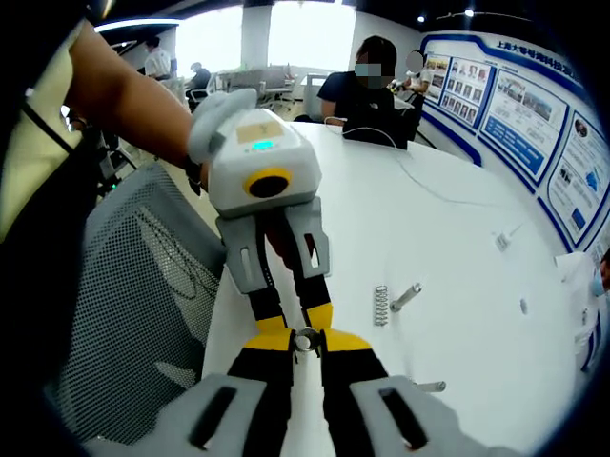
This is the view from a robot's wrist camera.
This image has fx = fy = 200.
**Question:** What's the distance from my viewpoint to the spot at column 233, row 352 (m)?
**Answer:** 0.183 m

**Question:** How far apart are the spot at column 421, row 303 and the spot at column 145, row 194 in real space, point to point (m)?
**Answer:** 0.366 m

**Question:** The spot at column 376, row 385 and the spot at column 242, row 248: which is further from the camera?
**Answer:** the spot at column 242, row 248

